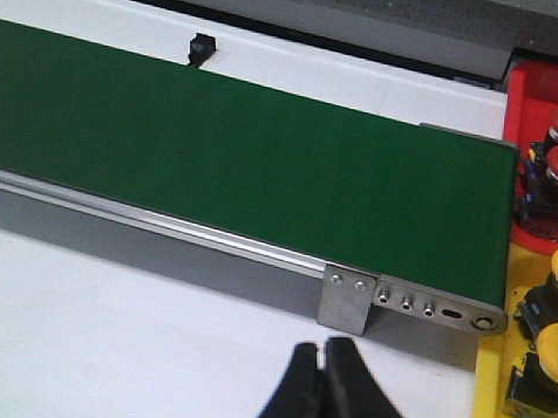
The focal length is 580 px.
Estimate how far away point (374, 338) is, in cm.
40.2
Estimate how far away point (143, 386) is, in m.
0.367
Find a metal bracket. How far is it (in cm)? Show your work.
Pixel: (348, 288)
Endpoints: (323, 294), (370, 306)
Apparent size = √((370 − 323)² + (306 − 294)²) = 49 px
Physical size ≈ 3.1 cm
Distance = focal length × physical size ÷ apparent size = 580 × 3.1 ÷ 49 = 36.7 cm
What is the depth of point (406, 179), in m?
0.404
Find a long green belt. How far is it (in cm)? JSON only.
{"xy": [345, 197], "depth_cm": 38.9}
